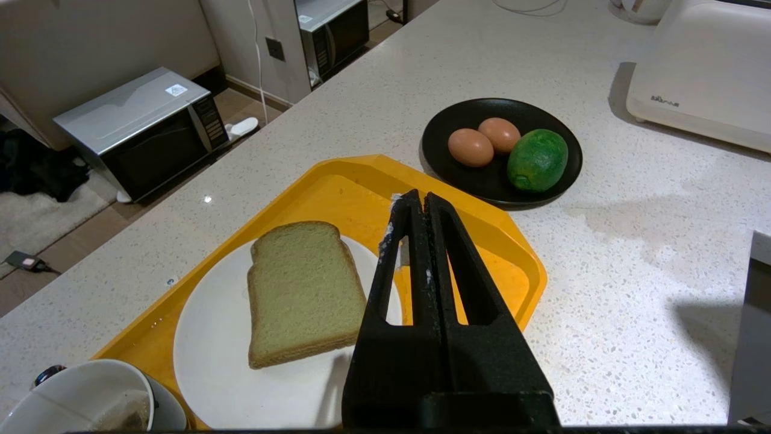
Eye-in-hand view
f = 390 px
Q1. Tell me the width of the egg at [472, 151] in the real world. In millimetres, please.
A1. Around 58 mm.

